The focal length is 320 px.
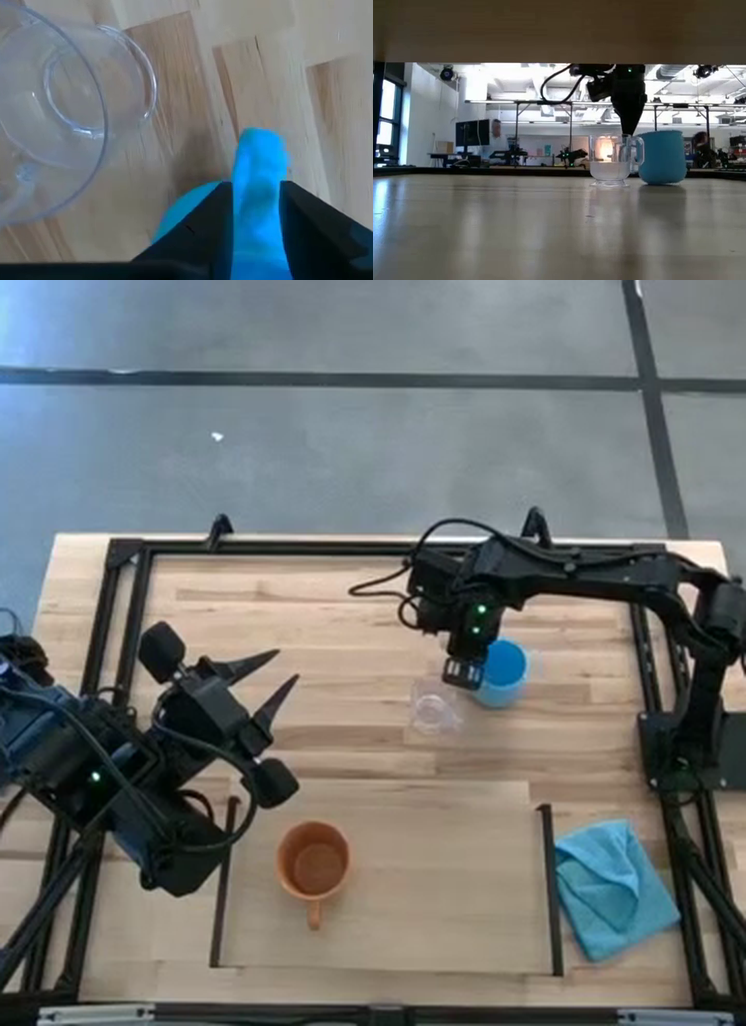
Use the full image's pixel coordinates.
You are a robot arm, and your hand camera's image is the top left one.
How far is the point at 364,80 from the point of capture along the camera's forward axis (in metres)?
0.17

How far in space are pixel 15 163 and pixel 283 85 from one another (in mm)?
163

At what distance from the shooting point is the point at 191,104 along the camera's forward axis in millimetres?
182

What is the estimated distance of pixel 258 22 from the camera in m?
0.17

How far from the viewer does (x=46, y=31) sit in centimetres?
18.0

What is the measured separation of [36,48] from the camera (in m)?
0.18

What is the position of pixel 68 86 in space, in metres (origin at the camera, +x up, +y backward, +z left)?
(0.029, -0.187, 0.064)

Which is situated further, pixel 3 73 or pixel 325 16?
pixel 3 73

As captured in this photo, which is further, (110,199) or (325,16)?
(110,199)

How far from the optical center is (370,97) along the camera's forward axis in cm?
16.7

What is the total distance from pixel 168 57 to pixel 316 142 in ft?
0.32

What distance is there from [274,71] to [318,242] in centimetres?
12.0

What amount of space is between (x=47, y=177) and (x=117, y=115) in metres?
0.06

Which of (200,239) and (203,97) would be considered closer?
(200,239)

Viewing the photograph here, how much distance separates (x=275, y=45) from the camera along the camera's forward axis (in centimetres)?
16.6

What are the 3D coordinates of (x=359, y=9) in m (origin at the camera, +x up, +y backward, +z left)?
(0.067, -0.155, -0.089)

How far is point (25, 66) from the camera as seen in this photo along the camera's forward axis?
0.19 m
